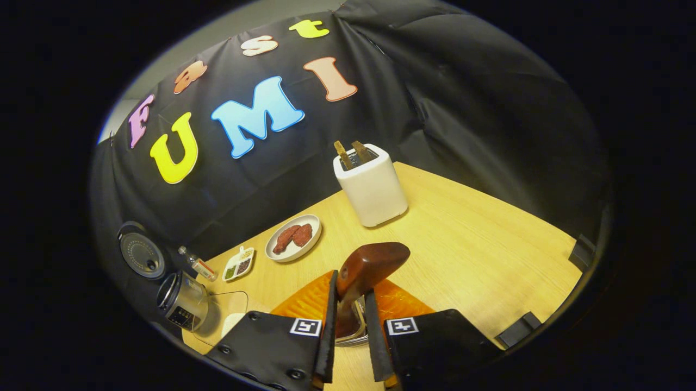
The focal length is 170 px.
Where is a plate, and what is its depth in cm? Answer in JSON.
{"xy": [293, 238], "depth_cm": 50.5}
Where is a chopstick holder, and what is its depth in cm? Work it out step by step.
Position in the image: (372, 188)
Opposite edges: (344, 191), (395, 170)
Apparent size = √((395 − 344)² + (191 − 170)²) = 55 px
Physical size ≈ 11.5 cm
Depth = focal length × physical size / apparent size = 170 × 11.5 / 55 = 35.5 cm
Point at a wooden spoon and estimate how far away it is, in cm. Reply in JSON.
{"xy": [369, 269], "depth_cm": 8.1}
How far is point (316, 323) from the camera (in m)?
0.065
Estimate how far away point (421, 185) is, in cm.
49.9
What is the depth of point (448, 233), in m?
0.303
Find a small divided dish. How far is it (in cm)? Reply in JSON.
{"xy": [239, 264], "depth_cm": 50.0}
